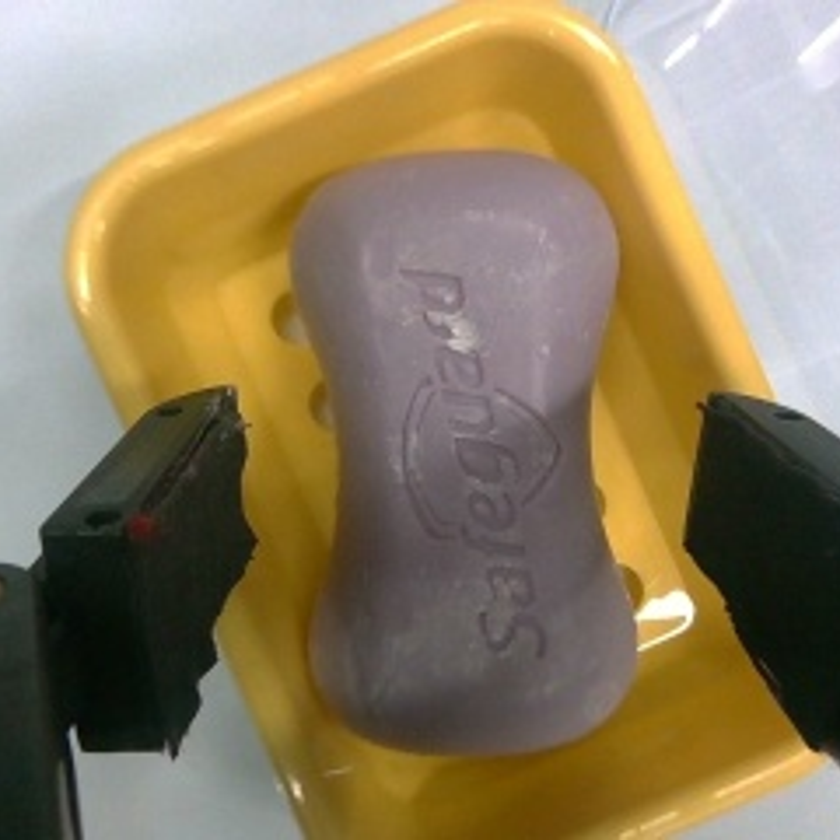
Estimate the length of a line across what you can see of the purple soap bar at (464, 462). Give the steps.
True size: about 8.7 cm
Opposite edges: (449, 156), (480, 754)
Apparent size = sqrt((480 - 449)^2 + (754 - 156)^2) = 599 px
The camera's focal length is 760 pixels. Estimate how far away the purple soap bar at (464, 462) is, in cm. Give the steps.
Depth = focal length * true size / apparent size = 760 * 8.7 / 599 = 11.0 cm
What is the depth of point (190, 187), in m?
0.117
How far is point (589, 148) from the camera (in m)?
0.120
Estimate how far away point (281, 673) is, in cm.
11.8
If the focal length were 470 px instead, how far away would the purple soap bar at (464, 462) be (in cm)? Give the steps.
Depth = focal length * true size / apparent size = 470 * 8.7 / 599 = 6.8 cm
